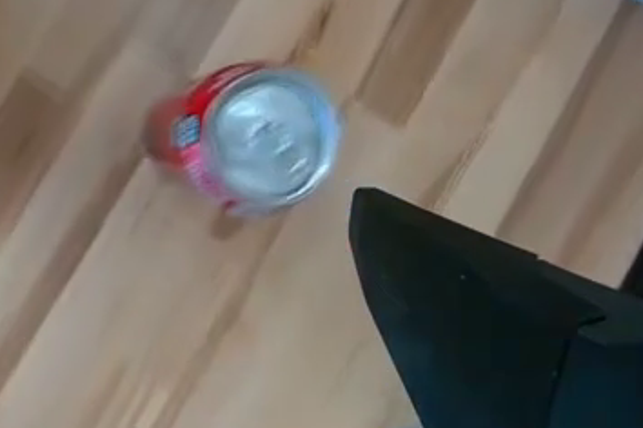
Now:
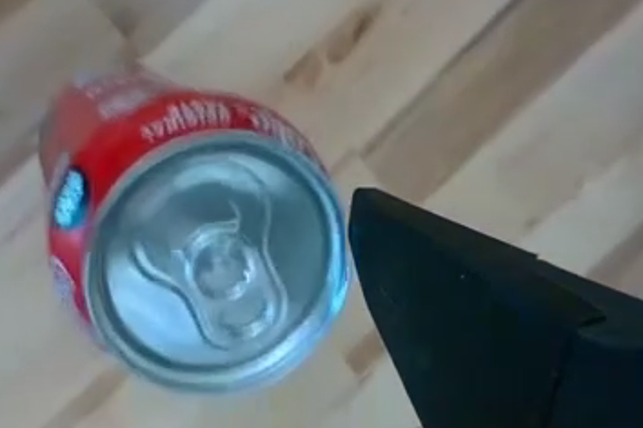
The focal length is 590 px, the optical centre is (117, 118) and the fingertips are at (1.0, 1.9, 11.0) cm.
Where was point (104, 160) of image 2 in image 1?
[199, 106]
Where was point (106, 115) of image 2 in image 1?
[188, 93]
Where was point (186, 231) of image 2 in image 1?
[250, 134]
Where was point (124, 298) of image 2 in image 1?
[230, 174]
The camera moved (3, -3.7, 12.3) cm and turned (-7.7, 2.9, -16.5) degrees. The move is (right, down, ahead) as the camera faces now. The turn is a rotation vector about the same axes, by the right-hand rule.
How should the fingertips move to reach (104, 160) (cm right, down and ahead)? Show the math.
Same point in image 1: (199, 106)
Lens distortion: small
Corrected for the turn = (199, 106) rotated by (7.7, -2.9, 16.5) degrees = (181, 47)
Shift in y = 47 − 160 = -113 px
Pixels from centre = 47 − 118 = -71 px
Depth = (focal length × move down − pixels from centre × move ahead) ÷ shift = (590 × (-3.7) − (-71) × 12.3) ÷ (-113) = (-2183 − (-873.3)) ÷ (-113) = -1309.7 ÷ (-113) = 11.6 cm
Right of the camera = (x − centre x) × depth ÷ focal length = (104 − 117) × 11.6 ÷ 590 = -0.3 cm
Down from the camera = (y − centre y) × depth ÷ focal length = (160 − 118) × 11.6 ÷ 590 = 0.8 cm
Offset = (right, down, depth) − fingertips = (-0.3, 0.8, 11.6) − (1.0, 1.9, 11.0) = (-1.3, -1.1, 0.6) cm
If I closed now, would that point be between the fingertips? maybe
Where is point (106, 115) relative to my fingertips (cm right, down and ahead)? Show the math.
Same point in image 1: (188, 93)
Lens distortion: small
Corrected for the turn = (188, 93) rotated by (7.7, -2.9, 16.5) degrees = (175, 31)
Shift in y = 31 − 115 = -84 px
Pixels from centre = 31 − 118 = -87 px
Depth = (focal length × move down − pixels from centre × move ahead) ÷ shift = (590 × (-3.7) − (-87) × 12.3) ÷ (-84) = (-2183 − (-1070.1)) ÷ (-84) = -1112.9 ÷ (-84) = 13.2 cm
Right of the camera = (x − centre x) × depth ÷ focal length = (106 − 117) × 13.2 ÷ 590 = -0.2 cm
Down from the camera = (y − centre y) × depth ÷ focal length = (115 − 118) × 13.2 ÷ 590 = -0.1 cm
Offset = (right, down, depth) − fingertips = (-0.2, -0.1, 13.2) − (1.0, 1.9, 11.0) = (-1.2, -2.0, 2.2) cm
If I closed now, would that point be between the fingertips? no
